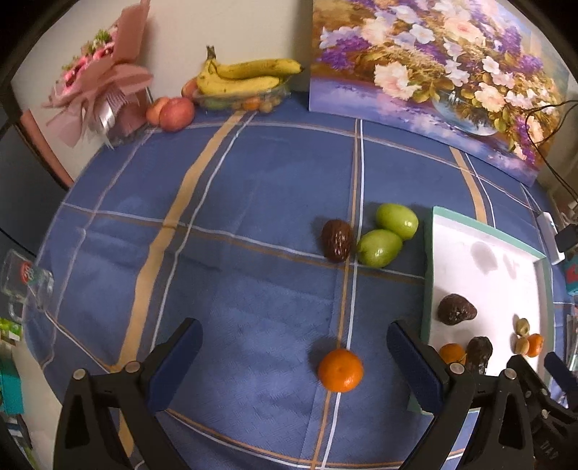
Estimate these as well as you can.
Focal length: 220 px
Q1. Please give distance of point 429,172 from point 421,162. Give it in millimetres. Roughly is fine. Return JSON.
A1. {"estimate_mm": 22}

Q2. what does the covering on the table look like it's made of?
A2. It looks like woven fabric.

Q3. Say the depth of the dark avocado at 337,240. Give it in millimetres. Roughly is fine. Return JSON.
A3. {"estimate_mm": 211}

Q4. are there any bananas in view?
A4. Yes, there are bananas in the bowl at the back of the table.

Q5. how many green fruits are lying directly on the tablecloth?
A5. There are two green fruits on the tablecloth.

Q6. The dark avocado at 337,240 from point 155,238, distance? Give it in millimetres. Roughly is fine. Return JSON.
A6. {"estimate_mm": 219}

